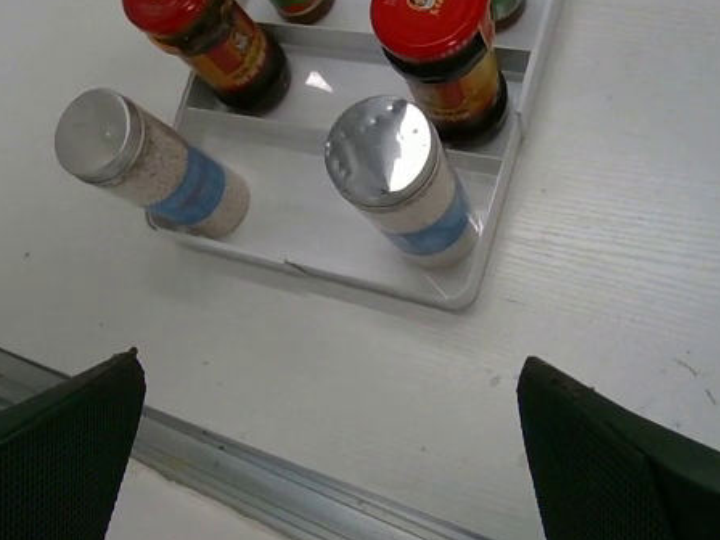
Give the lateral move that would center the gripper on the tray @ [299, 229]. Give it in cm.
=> Left by 3.9 cm
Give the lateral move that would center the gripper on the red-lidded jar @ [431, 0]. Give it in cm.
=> Right by 4.6 cm
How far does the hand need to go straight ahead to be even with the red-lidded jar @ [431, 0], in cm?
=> 25.7 cm
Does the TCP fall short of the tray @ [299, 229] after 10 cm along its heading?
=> Yes
